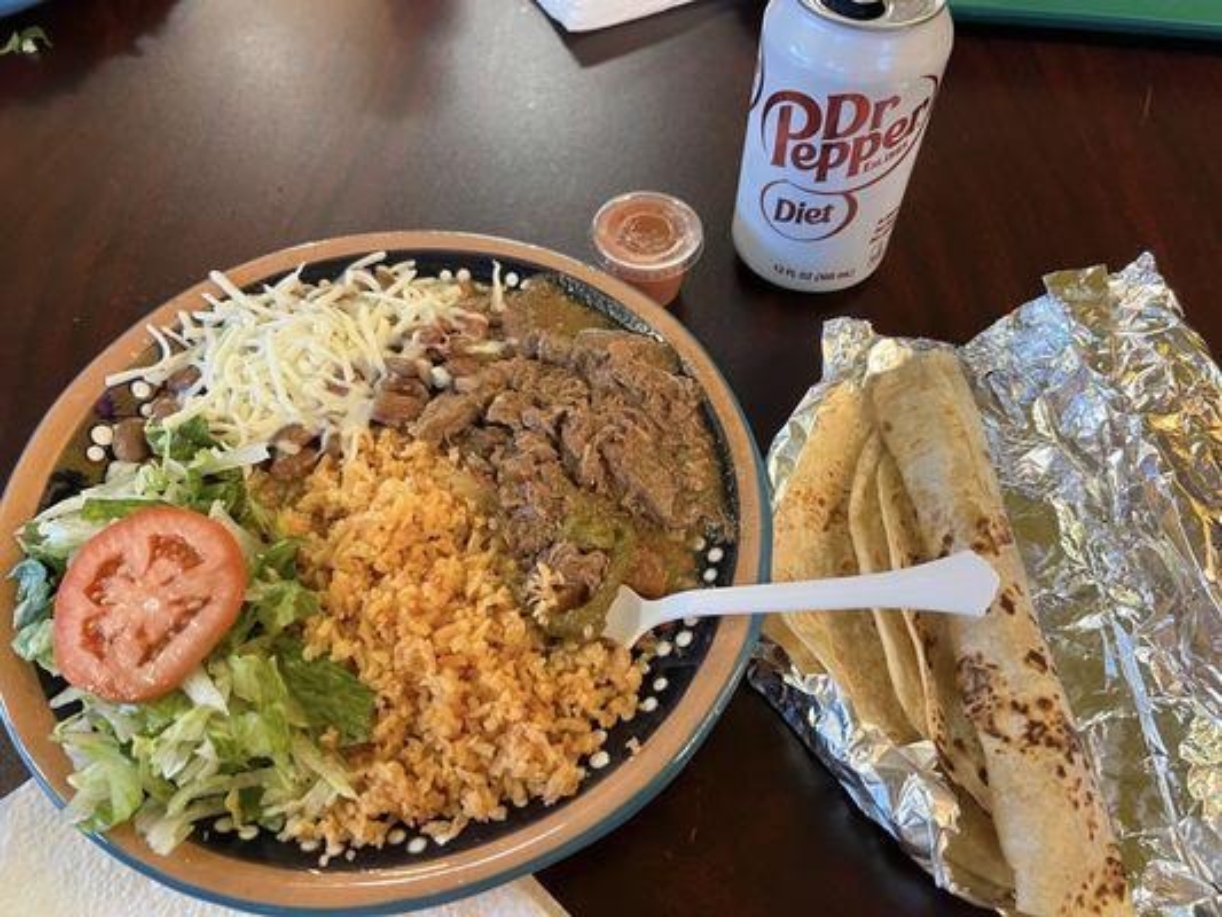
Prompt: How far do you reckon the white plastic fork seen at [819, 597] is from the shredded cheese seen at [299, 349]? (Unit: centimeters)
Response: 23.2 cm.

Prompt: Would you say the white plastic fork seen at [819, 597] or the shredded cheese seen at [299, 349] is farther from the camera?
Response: The shredded cheese.

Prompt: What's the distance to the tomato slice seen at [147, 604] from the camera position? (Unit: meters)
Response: 0.472 m.

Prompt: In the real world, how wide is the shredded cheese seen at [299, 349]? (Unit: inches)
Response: 2.9 in.

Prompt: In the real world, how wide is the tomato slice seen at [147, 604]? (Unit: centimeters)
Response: 7.3 cm.

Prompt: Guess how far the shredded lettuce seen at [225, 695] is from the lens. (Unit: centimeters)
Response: 47.4 cm.

